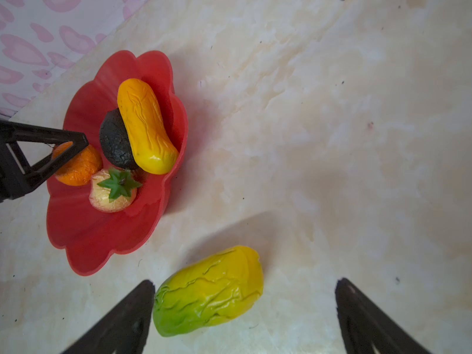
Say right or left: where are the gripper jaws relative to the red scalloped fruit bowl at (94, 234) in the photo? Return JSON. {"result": "right"}
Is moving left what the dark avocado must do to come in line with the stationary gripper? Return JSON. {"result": false}
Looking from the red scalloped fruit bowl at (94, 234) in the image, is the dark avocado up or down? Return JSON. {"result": "up"}
